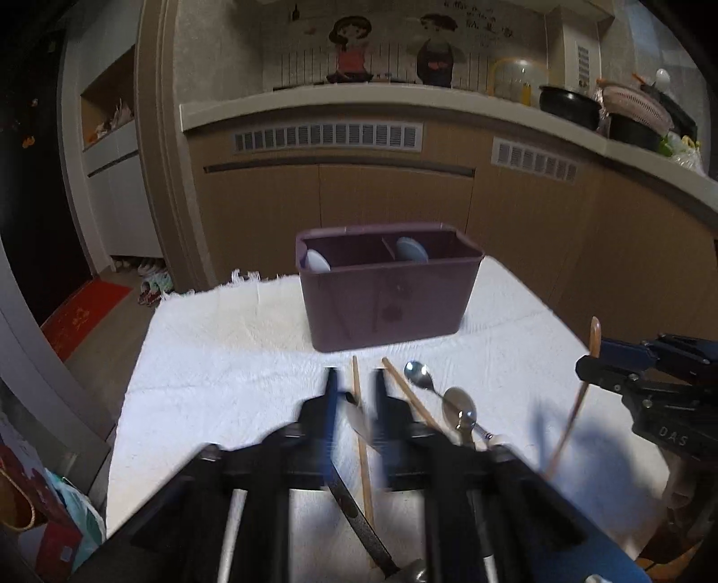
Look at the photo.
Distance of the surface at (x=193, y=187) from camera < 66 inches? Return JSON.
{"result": true}

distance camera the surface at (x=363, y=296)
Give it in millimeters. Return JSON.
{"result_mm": 259}

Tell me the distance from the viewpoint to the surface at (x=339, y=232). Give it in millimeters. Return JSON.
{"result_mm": 300}

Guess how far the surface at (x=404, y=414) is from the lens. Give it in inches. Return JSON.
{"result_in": 3.3}

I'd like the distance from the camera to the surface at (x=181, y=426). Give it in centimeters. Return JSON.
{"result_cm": 21.2}

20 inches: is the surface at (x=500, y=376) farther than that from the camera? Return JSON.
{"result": false}

